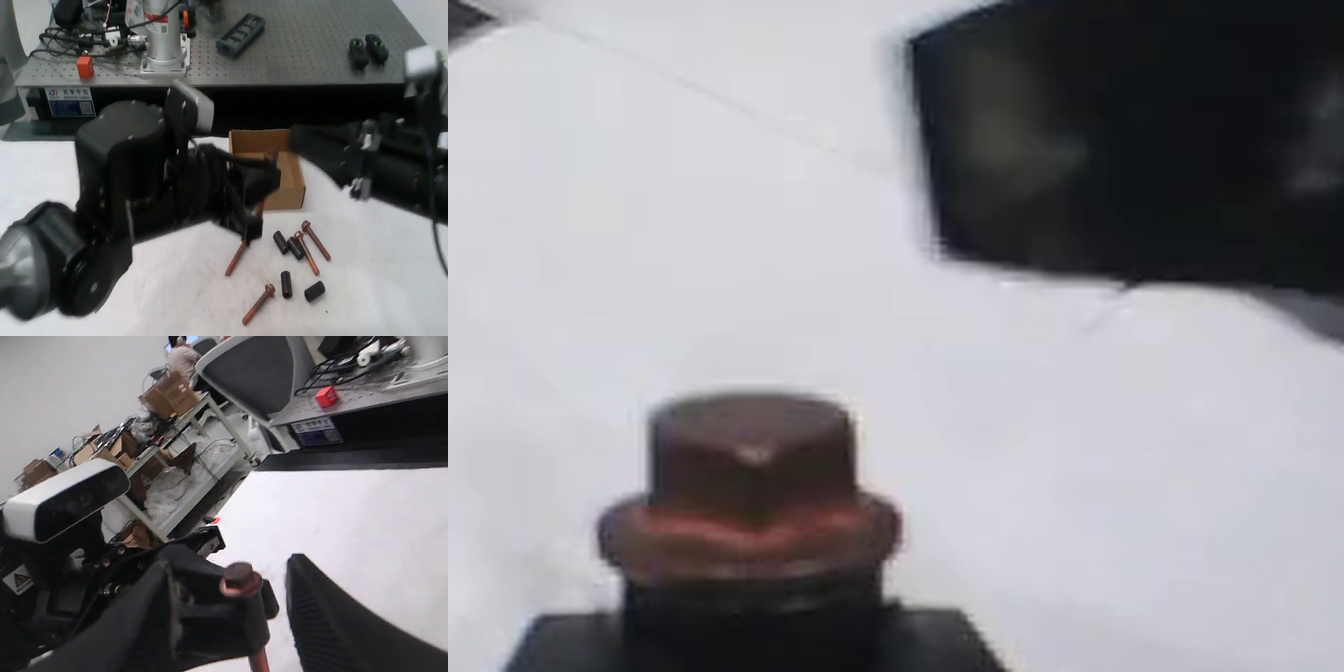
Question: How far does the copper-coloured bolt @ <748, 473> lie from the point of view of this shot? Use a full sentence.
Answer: The camera is separated from the copper-coloured bolt @ <748, 473> by 108 millimeters.

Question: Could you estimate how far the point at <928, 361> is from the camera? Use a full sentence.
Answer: The point at <928, 361> lies at roughly 629 millimeters from the camera.

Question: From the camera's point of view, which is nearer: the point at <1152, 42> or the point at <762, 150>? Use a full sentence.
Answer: When the point at <1152, 42> and the point at <762, 150> are compared by distance to the camera, the closer is the point at <1152, 42>.

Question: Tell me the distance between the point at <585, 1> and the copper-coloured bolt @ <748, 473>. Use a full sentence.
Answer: From the point at <585, 1> to the copper-coloured bolt @ <748, 473> it is 706 millimeters.

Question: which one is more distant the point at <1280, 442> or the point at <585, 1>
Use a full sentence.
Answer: Comparing the point at <585, 1> and the point at <1280, 442>, the more distant object is the point at <585, 1>.

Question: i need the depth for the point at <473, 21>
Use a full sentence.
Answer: The z-distance from the camera to the point at <473, 21> is 762 millimeters.

